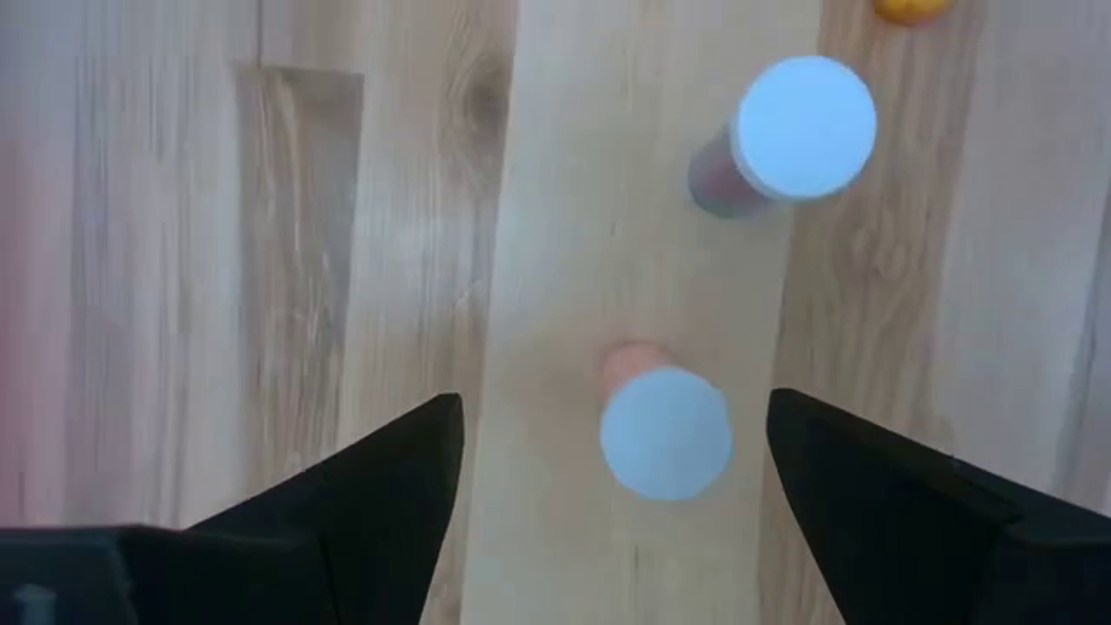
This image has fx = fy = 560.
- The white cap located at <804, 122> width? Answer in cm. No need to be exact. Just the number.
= 3
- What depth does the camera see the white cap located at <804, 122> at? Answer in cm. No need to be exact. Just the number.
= 11
